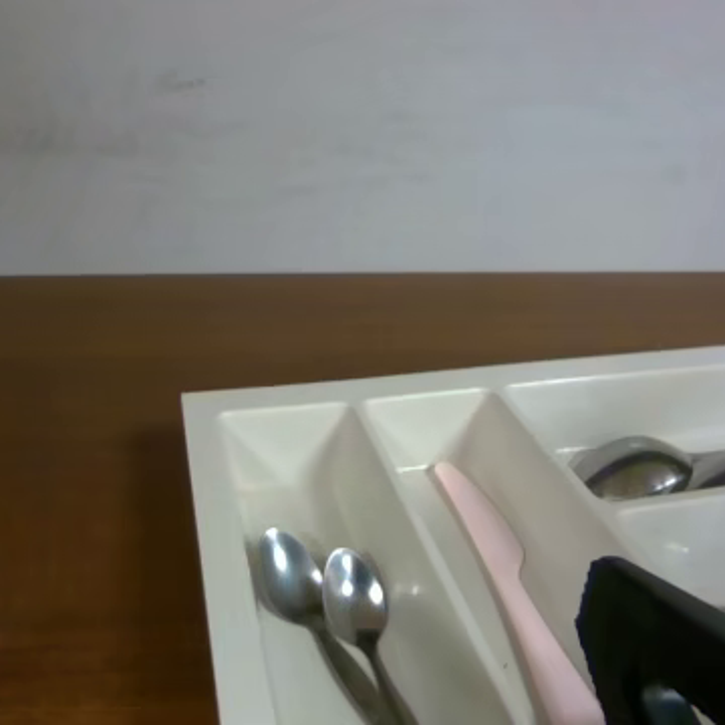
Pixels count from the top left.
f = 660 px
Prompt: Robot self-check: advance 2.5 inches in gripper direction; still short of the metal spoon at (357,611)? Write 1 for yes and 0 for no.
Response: 1

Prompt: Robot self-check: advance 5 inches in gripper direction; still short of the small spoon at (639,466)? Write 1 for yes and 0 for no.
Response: 1

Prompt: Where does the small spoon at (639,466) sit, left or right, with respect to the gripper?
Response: right

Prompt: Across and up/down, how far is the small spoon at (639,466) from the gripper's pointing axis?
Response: right by 20.4 centimeters and down by 14.0 centimeters

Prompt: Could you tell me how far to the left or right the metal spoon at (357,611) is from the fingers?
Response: right by 3.5 centimeters

